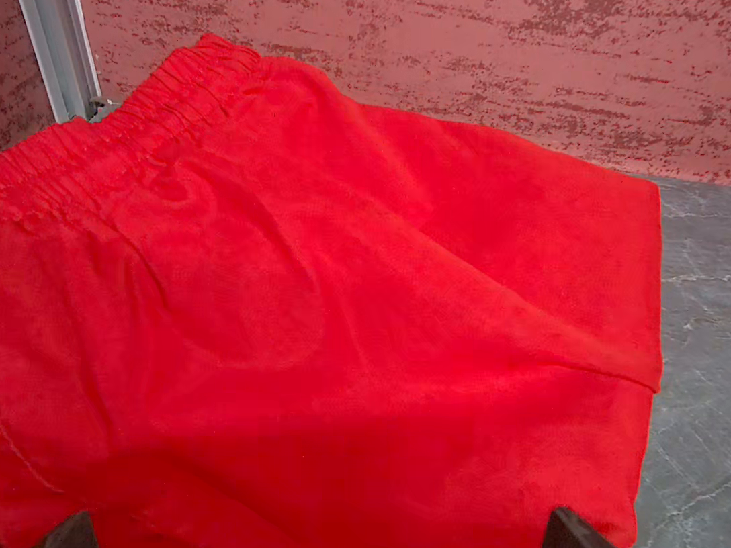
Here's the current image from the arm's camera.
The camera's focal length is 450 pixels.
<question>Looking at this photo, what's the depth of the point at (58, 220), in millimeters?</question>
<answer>166 millimeters</answer>
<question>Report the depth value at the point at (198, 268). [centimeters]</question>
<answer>18.4 centimeters</answer>
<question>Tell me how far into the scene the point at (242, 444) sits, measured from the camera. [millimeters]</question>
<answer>162 millimeters</answer>
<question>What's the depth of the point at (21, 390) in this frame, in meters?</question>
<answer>0.131 meters</answer>
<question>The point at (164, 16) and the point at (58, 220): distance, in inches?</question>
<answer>11.9 inches</answer>
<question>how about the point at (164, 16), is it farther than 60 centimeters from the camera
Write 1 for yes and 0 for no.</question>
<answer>0</answer>
